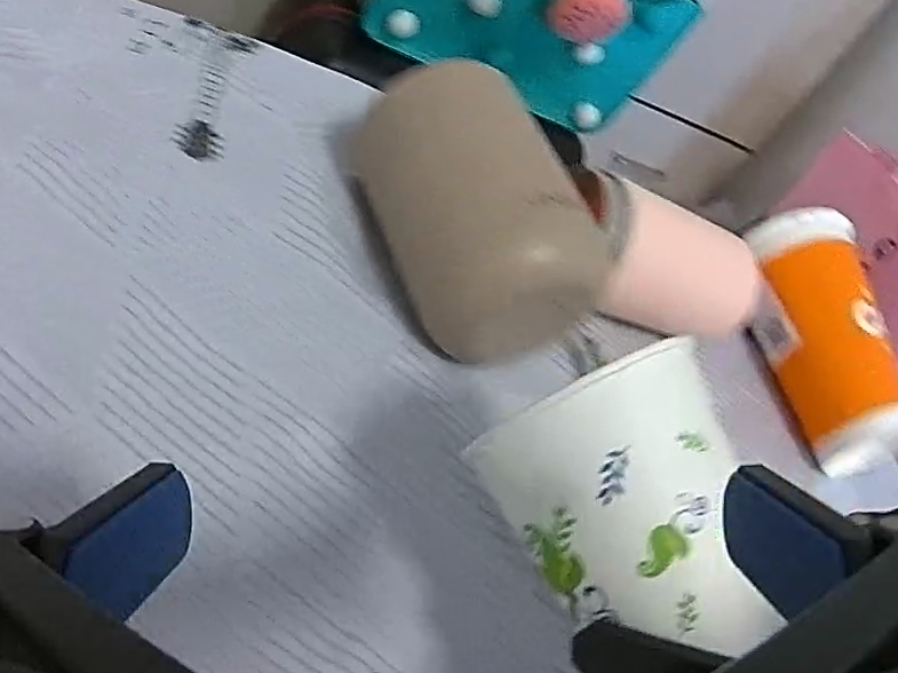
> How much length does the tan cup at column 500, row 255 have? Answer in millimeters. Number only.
117
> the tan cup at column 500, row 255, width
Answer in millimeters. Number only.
72
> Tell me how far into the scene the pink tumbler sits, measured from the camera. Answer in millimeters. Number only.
383
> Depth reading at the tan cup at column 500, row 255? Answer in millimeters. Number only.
286
